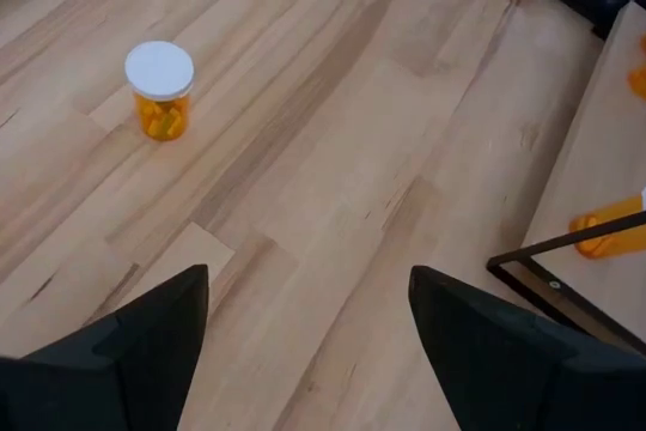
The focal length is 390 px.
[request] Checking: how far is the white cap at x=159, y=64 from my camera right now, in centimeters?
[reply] 26.5 centimeters
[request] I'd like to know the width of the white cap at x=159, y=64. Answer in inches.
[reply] 1.7 inches
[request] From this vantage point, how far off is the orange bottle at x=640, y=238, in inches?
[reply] 11.3 inches
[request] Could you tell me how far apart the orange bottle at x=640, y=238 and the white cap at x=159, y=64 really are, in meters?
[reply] 0.374 meters
